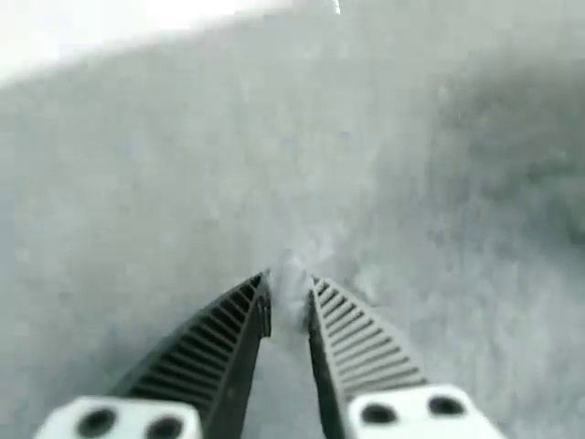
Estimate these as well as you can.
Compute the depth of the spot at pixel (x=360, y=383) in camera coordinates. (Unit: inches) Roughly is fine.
Around 3 inches

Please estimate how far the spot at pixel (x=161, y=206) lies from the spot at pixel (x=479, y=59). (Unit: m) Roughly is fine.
Around 0.24 metres

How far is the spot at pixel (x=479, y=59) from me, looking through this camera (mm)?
Around 282 millimetres

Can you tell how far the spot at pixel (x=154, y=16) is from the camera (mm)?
Around 404 millimetres

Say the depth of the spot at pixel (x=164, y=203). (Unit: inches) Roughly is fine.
Around 11 inches

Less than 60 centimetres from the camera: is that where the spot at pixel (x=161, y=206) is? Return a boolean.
True

